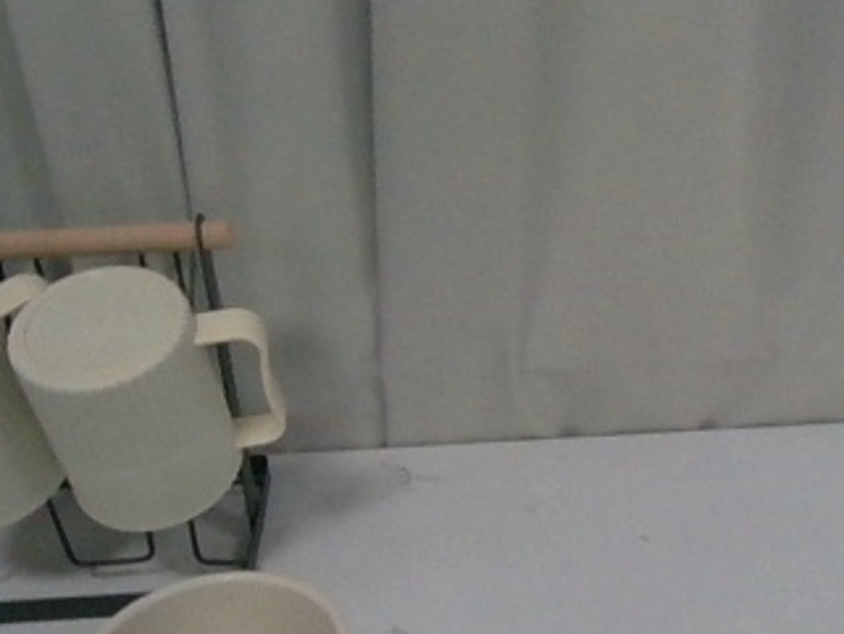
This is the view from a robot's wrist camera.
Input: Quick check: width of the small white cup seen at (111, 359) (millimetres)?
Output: Somewhere near 99 millimeters.
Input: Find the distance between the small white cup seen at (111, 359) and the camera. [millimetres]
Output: Estimated at 421 millimeters.
